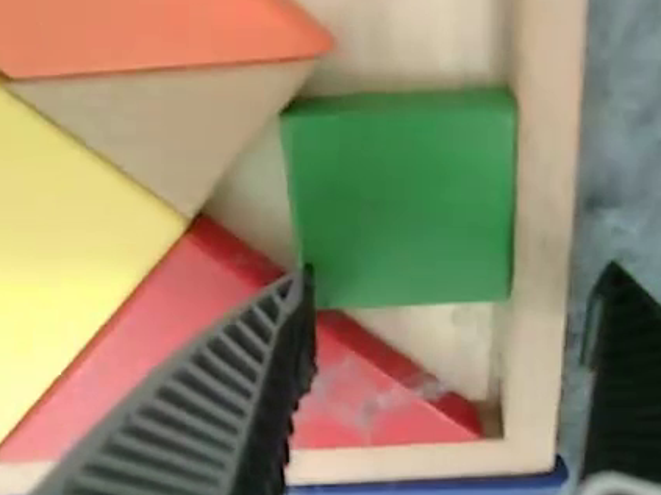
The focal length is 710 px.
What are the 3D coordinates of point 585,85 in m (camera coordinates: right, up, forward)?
(0.036, 0.023, 0.097)

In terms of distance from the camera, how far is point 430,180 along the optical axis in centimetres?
10.5

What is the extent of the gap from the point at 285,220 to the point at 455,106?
0.034 metres

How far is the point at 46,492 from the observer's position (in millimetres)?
82

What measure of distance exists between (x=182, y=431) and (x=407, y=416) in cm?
5.5

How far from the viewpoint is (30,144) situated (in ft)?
0.334

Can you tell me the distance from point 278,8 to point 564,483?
109 mm

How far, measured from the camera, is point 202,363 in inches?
3.91

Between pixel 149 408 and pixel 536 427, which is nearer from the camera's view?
pixel 149 408

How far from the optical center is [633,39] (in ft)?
0.303

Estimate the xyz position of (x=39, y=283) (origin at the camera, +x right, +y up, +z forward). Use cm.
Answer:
(-4.5, -0.5, 11.5)

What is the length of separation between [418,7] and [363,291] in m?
0.046

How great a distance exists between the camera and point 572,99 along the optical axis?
9.7cm

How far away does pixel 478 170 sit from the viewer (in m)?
0.104

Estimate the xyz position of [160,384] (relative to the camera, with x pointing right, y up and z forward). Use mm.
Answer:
(-22, -18, 96)

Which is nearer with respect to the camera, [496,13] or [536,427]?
[496,13]

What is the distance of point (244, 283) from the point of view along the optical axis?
4.55 inches

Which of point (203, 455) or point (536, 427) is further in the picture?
point (536, 427)

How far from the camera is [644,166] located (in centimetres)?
10.5

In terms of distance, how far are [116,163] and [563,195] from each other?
6.6 cm

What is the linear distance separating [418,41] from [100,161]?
49 mm
